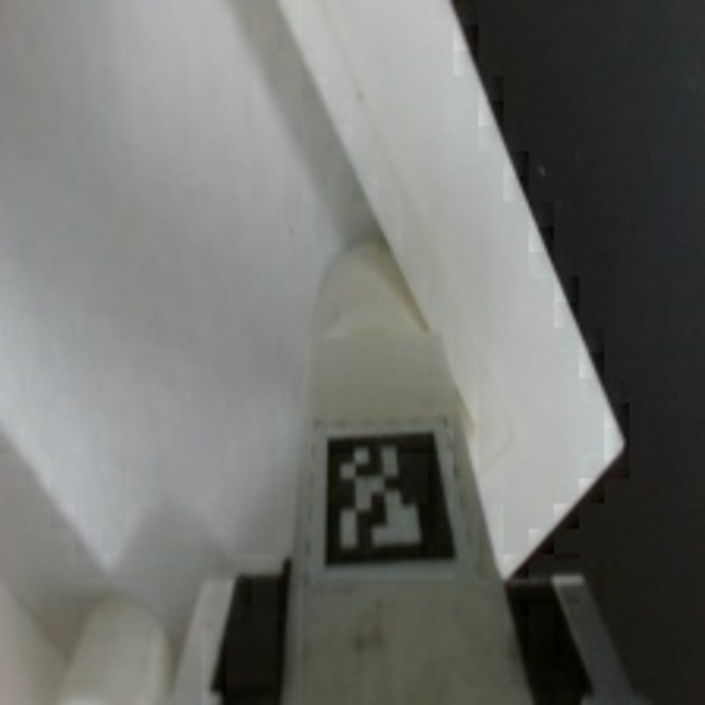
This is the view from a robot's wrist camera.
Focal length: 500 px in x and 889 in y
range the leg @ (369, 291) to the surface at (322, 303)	0.6 in.
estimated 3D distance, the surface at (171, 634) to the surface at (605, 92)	6.7 in.
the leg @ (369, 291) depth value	5.0 in.
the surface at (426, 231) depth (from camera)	4.5 in.
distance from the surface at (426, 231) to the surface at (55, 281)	4.4 in.
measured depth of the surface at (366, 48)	4.1 in.
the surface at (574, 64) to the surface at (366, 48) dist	2.4 in.
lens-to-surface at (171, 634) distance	7.0 in.
